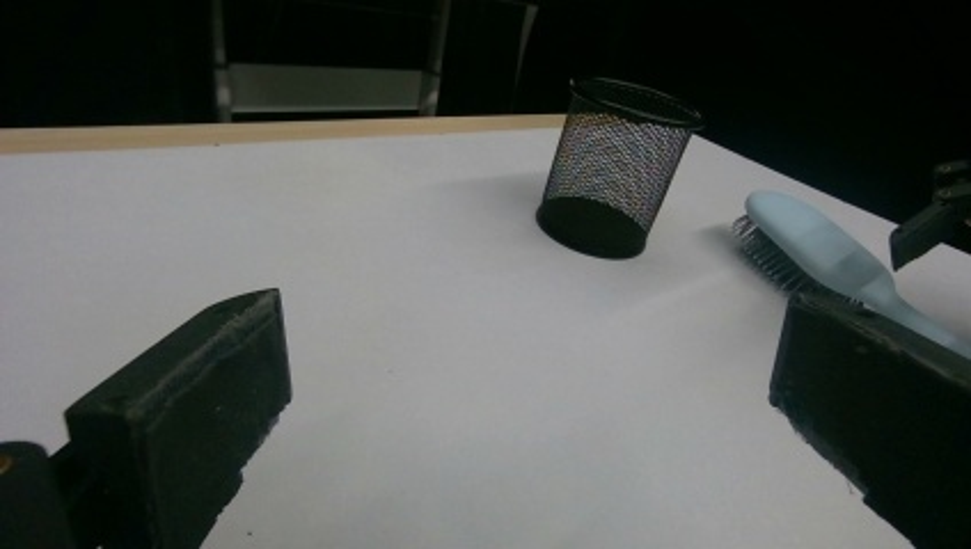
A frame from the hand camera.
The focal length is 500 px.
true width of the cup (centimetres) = 7.6
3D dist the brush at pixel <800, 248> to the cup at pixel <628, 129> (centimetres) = 15.6
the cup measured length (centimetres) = 11.8
